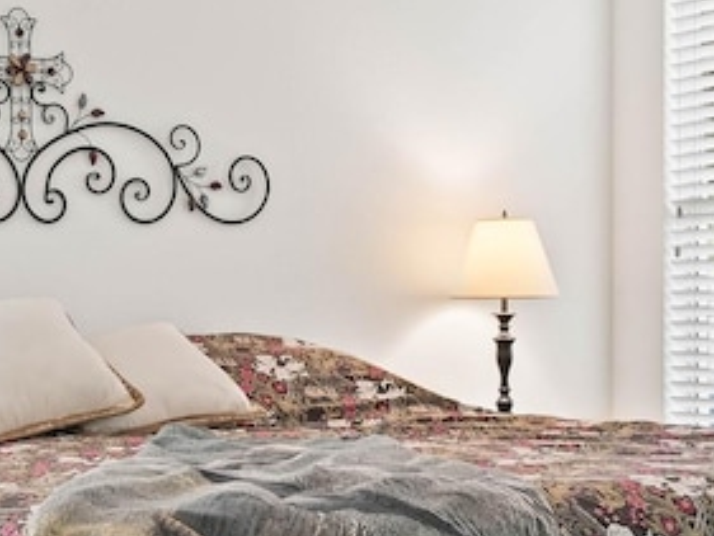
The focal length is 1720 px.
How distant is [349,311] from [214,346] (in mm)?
722

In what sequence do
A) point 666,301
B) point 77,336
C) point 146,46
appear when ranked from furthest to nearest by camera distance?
point 666,301
point 146,46
point 77,336

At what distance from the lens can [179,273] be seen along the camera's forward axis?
15.4 ft

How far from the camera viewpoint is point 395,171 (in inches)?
204

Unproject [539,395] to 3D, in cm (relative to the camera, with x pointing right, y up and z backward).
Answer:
(58, -41, -552)

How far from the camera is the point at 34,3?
4.46 metres

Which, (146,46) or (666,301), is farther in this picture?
(666,301)

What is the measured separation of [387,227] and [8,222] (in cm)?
125

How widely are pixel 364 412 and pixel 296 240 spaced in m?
0.75

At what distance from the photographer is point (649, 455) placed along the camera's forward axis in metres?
3.22

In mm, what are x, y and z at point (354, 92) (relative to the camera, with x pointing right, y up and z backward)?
(-9, 518, -5103)

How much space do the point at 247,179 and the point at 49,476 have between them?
211cm

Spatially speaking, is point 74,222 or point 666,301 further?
point 666,301

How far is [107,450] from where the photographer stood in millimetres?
3361

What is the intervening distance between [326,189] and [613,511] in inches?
100

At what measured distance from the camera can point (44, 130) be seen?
446cm

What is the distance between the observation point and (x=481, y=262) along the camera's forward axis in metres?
5.14

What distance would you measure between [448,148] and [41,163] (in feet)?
4.59

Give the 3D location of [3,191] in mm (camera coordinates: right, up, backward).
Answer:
(-912, 198, -4390)

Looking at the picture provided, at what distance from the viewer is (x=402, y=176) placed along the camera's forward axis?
519 cm

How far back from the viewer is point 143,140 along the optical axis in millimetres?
4646

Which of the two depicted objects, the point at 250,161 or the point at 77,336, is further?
the point at 250,161

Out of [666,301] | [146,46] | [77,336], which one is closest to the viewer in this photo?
[77,336]
